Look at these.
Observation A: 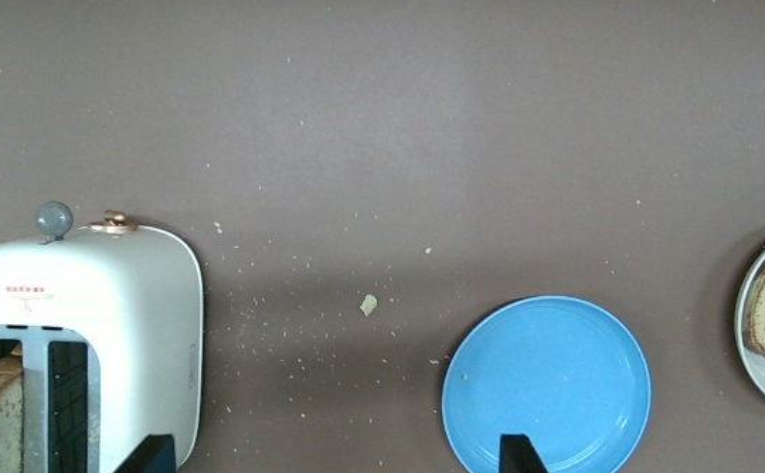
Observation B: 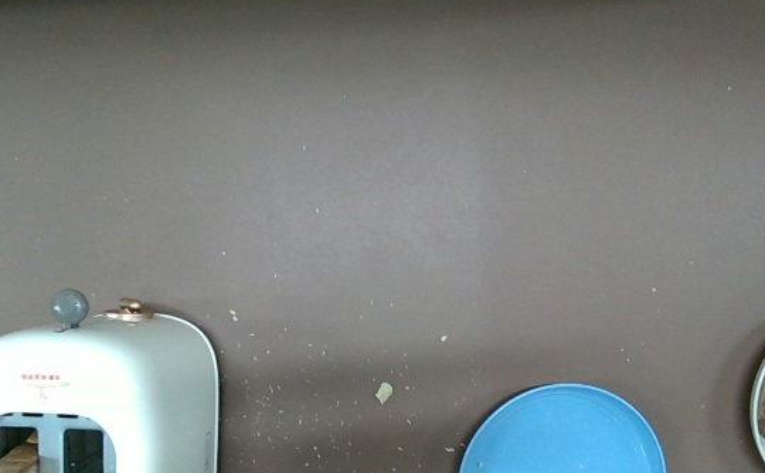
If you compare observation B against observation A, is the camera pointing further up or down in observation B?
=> Up
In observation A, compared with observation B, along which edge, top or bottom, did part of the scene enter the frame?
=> Bottom
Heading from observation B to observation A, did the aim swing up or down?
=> Down
